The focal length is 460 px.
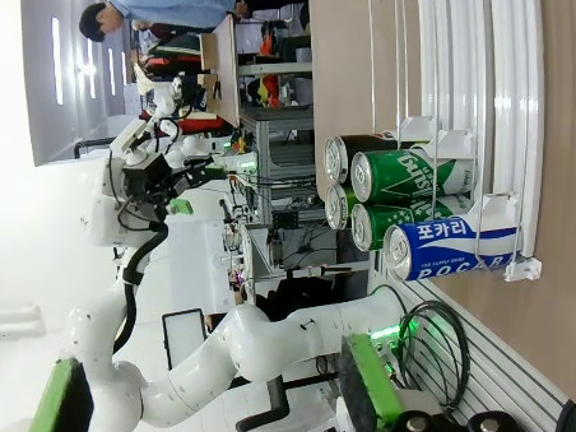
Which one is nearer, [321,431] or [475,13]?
[475,13]

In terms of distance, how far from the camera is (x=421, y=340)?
0.938m

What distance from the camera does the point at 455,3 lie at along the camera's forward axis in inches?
18.67

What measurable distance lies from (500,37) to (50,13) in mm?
4754

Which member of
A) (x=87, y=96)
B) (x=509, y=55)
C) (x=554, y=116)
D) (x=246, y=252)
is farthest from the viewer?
(x=87, y=96)

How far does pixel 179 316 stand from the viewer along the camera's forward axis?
4.463 ft

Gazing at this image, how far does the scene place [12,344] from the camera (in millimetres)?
3872

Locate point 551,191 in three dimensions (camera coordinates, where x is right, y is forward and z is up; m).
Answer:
(0.250, 0.388, 0.024)

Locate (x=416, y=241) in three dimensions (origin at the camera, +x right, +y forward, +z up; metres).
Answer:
(0.112, 0.393, -0.022)

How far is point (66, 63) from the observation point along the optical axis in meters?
4.491

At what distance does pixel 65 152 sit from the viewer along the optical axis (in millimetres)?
4517

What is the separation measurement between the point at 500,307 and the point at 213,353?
0.633m

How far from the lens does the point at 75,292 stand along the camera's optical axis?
13.620ft

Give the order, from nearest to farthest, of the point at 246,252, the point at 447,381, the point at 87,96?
the point at 447,381, the point at 246,252, the point at 87,96

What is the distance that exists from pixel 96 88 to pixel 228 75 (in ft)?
13.420

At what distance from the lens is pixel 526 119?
0.398 meters

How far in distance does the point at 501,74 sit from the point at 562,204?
0.146m

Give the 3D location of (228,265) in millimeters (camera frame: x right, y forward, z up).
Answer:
(-368, 2849, -311)

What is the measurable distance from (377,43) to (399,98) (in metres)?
0.136

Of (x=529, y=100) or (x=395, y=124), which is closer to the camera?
(x=529, y=100)

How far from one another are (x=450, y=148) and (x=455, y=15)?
6.24 inches

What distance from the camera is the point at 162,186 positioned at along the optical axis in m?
0.740

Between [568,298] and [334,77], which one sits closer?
[568,298]
